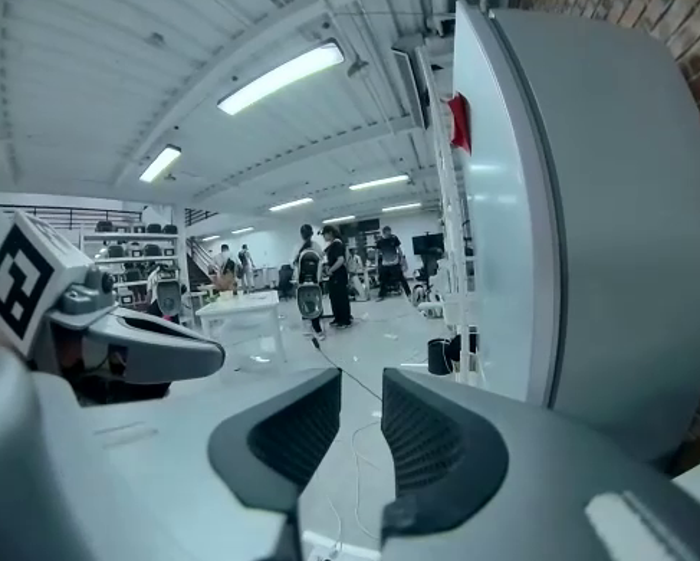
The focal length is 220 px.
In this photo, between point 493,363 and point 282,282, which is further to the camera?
point 282,282

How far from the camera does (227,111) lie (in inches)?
58.86

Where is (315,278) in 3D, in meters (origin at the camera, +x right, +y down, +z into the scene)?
(-0.404, -0.023, 2.535)

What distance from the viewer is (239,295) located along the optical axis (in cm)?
187.9

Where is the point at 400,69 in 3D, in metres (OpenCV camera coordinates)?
(0.397, -1.767, 1.327)

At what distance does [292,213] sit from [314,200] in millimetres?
488

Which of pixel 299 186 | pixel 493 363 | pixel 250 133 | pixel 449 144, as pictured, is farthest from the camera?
pixel 299 186

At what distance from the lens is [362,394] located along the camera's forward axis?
155.6cm

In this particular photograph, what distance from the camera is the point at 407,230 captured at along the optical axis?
12.576 ft

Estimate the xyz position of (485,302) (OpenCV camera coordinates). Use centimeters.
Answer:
(37.3, 6.7, 54.0)

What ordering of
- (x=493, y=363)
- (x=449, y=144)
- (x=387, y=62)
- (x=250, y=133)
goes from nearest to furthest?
1. (x=493, y=363)
2. (x=449, y=144)
3. (x=387, y=62)
4. (x=250, y=133)

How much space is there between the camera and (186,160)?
2.71m

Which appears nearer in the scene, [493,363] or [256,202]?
[493,363]

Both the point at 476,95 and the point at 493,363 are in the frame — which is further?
the point at 493,363

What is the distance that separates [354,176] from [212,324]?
338.0 centimetres

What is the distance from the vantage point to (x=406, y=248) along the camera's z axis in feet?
12.71

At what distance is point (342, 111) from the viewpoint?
7.338 feet

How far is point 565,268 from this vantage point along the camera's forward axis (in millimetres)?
221

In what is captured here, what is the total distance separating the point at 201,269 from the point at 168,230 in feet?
3.37

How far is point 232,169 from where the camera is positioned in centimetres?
337.0

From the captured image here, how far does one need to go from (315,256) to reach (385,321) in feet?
4.86

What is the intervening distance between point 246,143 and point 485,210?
340.3 cm

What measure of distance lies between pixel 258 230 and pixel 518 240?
4.46 m
